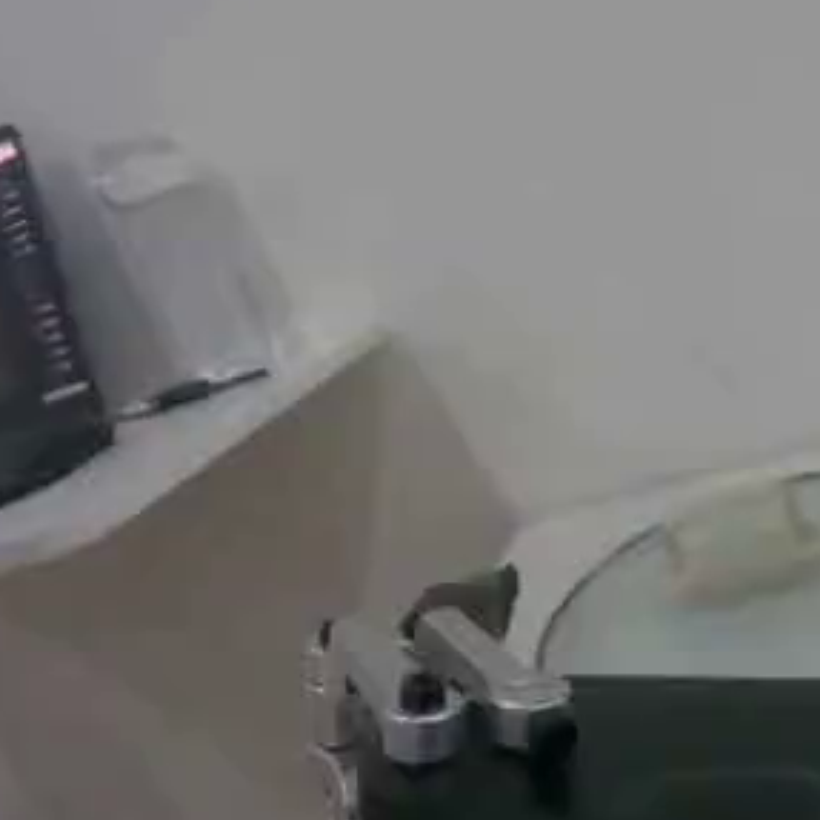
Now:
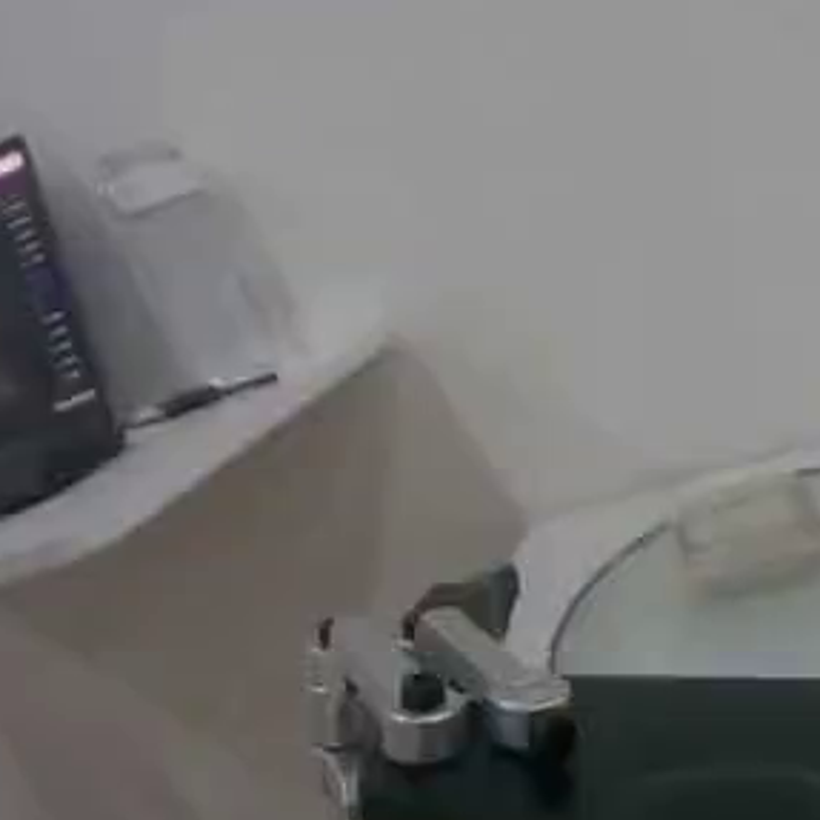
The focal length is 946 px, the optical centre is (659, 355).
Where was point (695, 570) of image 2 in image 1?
[685, 573]
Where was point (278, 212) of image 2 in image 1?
[273, 208]
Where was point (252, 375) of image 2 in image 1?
[245, 371]
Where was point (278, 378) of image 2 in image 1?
[270, 374]
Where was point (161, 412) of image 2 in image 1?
[152, 406]
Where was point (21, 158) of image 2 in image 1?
[13, 148]
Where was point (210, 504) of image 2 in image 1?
[199, 499]
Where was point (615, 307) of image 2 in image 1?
[610, 309]
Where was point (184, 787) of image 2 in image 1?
[168, 781]
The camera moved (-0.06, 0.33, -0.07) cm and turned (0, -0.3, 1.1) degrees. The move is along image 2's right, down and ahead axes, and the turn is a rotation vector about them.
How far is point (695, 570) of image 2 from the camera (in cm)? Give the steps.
Match in image 1: (685, 573)
Lens distortion: small
Without the rotation = (685, 573) rotated by (0, 0.3, -1.1) degrees = (694, 572)
Parallax in y = 572 - 570 = 2 px, too small to triangulate
Depth ~ 60.3 cm
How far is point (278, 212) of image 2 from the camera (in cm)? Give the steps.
Match in image 1: (273, 208)
Lens distortion: small
Without the rotation = (273, 208) rotated by (0, 0.3, -1.1) degrees = (276, 216)
Parallax in y = 216 - 212 = 4 px, too small to triangulate
Depth ~ 79.8 cm
